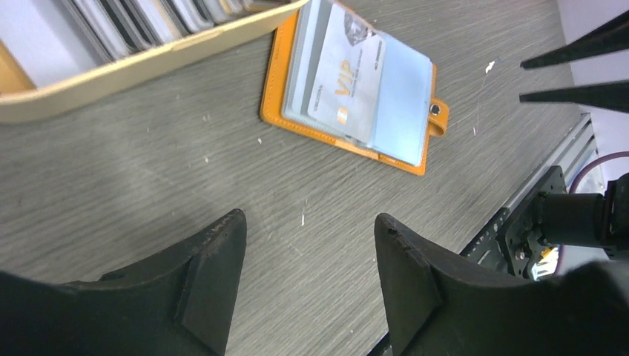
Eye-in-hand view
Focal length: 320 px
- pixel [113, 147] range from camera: 149 millimetres
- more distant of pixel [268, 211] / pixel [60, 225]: Pixel [268, 211]
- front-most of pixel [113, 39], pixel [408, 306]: Pixel [408, 306]
